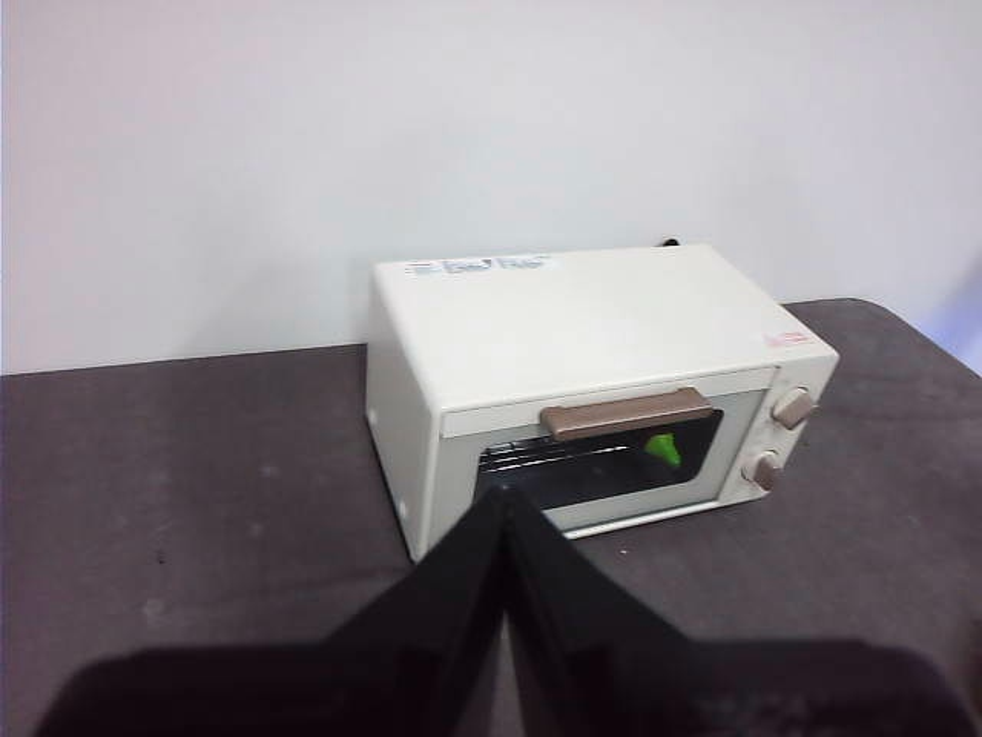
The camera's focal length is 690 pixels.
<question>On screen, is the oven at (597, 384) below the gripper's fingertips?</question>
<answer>no</answer>
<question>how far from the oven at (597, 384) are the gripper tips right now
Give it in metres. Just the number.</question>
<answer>0.395</answer>
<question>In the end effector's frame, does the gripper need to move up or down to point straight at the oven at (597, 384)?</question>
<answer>down</answer>
